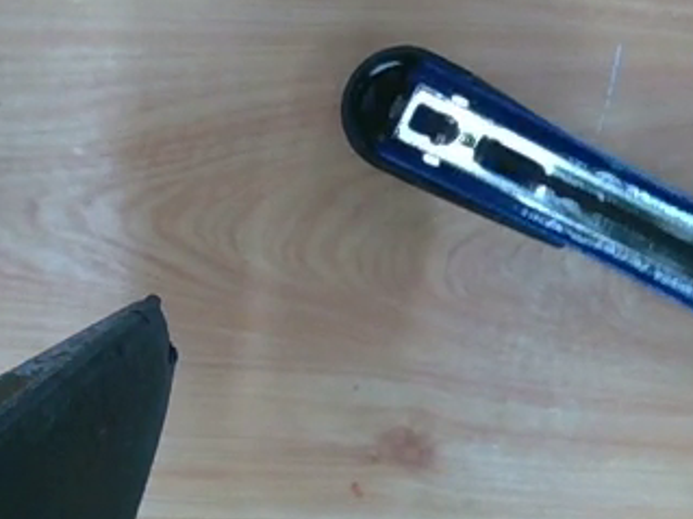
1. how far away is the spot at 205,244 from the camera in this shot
0.23 meters
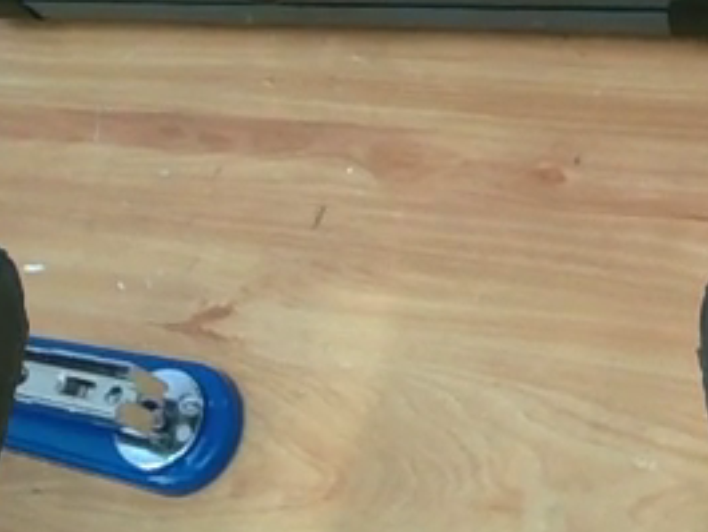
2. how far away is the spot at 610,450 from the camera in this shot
0.28 meters
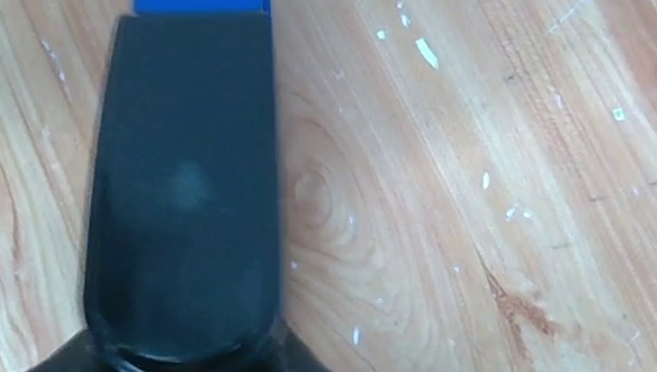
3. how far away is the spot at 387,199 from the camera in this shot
0.19 meters
